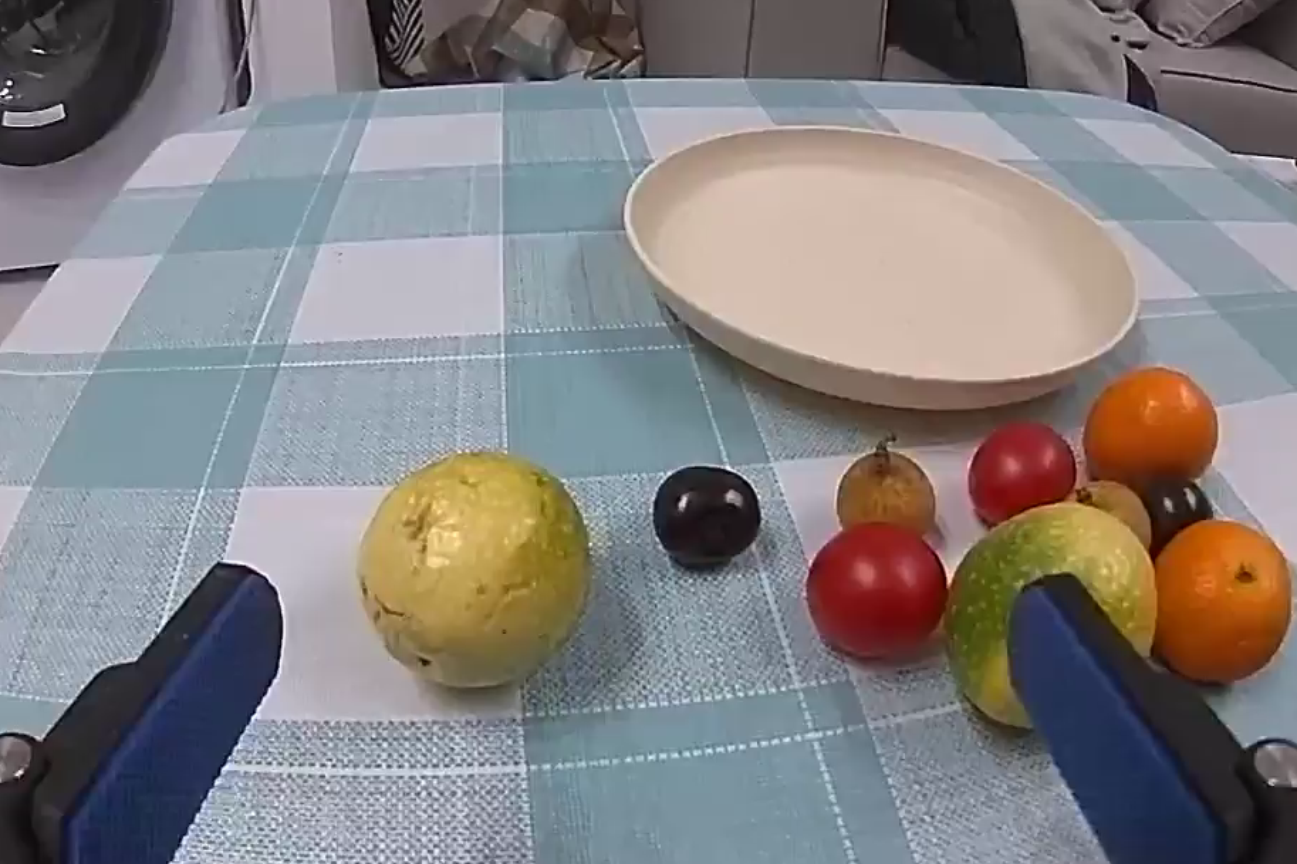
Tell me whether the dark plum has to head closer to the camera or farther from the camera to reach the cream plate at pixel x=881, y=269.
Farther
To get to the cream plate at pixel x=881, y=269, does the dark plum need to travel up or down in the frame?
Up
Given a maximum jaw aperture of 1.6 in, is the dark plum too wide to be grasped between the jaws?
Nope
